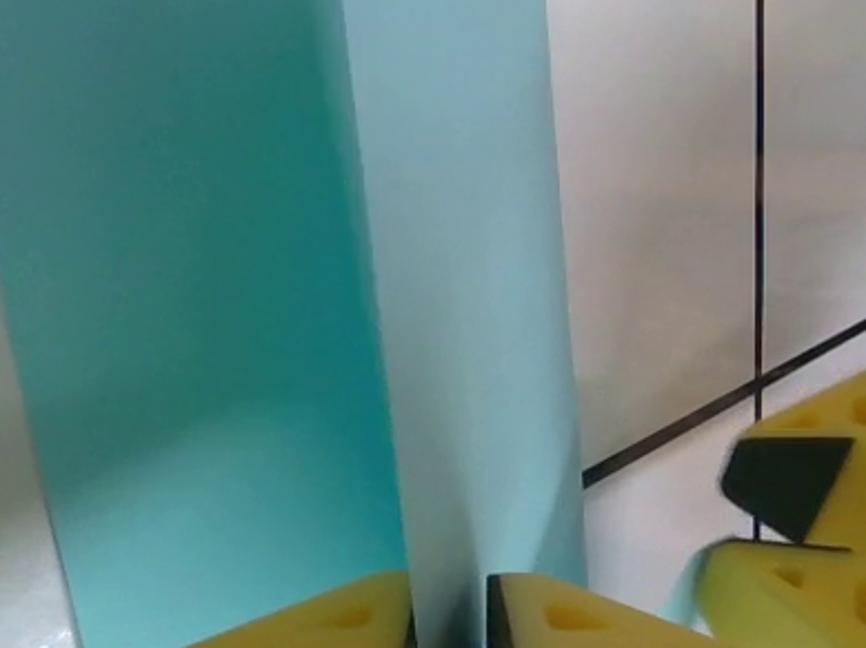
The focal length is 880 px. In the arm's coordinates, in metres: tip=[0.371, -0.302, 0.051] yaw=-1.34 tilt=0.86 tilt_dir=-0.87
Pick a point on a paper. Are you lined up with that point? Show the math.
Paper: at (454, 198)
Going straight down, the gripper lands at: (253, 515)
Error right in the picture ≈ 0.020 m
Error up in the picture ≈ 0.043 m
Picture right, in the arm's axes = (cos(yaw), sin(yaw)) = (cos(-1.34), sin(-1.34)) = (0.229, -0.973)
Picture up, in the arm's axes = (-sin(yaw), cos(yaw)) = (0.973, 0.229)
Move = error right * picture right + error up * picture up = 0.020 * (0.229, -0.973) + 0.043 * (0.973, 0.229) = (0.046, -0.010) m
New position = tip + move = (0.371, -0.302) + (0.046, -0.010) = (0.417, -0.312) m
Length of the move = sqrt(0.046^2 + (-0.010)^2) = 0.047 m
Lined up (within 0.02 m)? 0.047 >= 0.02, so no
